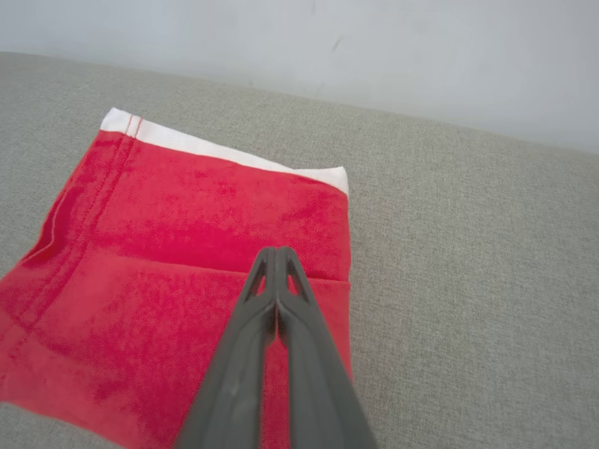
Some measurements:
Q: Can you see whether pixel (27, 17) or pixel (3, 201) is farther from the camera? Reply in plain English.
A: My answer is pixel (27, 17).
Q: Could you check if pixel (468, 319) is closer to the camera than 80 mm?
A: no
Q: What's the camera depth reading for pixel (389, 282)? Reply in plain English.
A: 190 mm.
Q: I want to know how far pixel (548, 151) is from the camera. Reply in plain English.
A: 289 mm, roughly.
Q: What distance separates pixel (355, 342) from pixel (389, 282)? Reply in plain English.
A: Somewhere around 43 mm.
Q: Estimate the camera's range to pixel (355, 342). Reply in plain English.
A: I'd estimate 169 mm.
Q: How far is pixel (72, 55) from where the picture was taken? Reply in plain English.
A: Pixel (72, 55) sits about 451 mm away.
Q: Between pixel (548, 151) and pixel (3, 201), how far is it? Reply in plain English.
A: Just about 457 mm.
